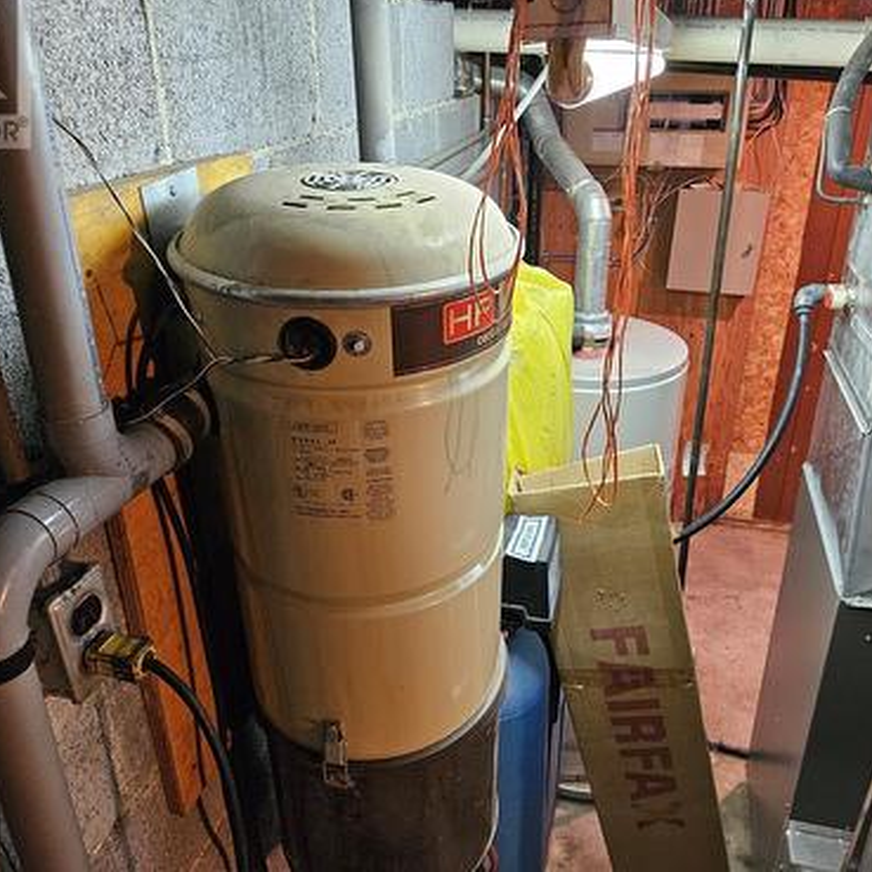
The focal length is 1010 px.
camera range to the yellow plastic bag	7.1 feet
